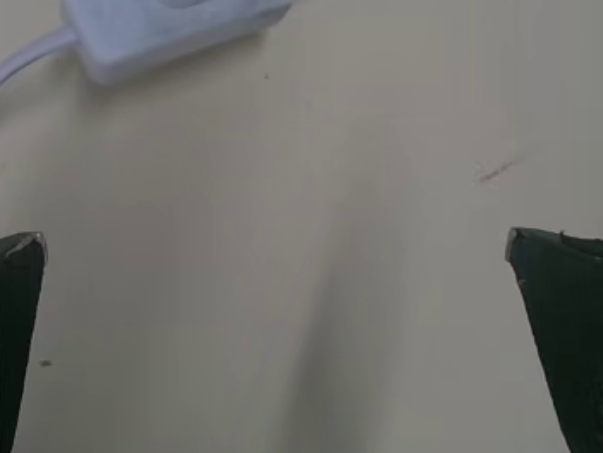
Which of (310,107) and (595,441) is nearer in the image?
(595,441)

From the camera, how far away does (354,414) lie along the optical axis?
6.58 inches

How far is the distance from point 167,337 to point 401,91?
9.8 cm

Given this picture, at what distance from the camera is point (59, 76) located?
0.178 meters

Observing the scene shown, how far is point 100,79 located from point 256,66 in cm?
4.9

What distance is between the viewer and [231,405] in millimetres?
160

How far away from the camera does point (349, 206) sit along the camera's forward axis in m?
0.185

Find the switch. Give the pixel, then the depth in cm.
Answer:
(181, 2), 16.5 cm

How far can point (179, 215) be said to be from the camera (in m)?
0.173

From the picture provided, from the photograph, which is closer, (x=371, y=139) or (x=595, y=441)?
(x=595, y=441)

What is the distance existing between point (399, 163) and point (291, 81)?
3.8 cm

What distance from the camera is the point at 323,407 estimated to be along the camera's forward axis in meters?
0.166

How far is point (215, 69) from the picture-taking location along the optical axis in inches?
7.47

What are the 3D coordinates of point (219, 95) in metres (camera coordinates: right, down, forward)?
(-0.023, -0.037, 0.187)

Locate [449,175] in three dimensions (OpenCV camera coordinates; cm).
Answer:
(4.1, -1.4, 19.6)

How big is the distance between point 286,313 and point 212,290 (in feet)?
0.063

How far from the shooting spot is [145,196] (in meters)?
0.173

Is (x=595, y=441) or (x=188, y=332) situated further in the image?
(x=188, y=332)
